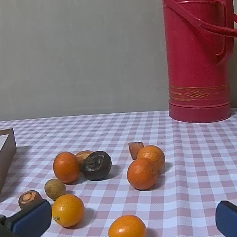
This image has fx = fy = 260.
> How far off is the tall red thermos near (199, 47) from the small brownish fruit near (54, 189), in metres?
0.383 metres
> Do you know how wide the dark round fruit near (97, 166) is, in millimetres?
38 millimetres
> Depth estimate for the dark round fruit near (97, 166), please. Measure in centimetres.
32.8 centimetres
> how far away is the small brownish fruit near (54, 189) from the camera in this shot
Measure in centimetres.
28.2 centimetres
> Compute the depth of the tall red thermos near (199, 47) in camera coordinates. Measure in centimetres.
47.7 centimetres
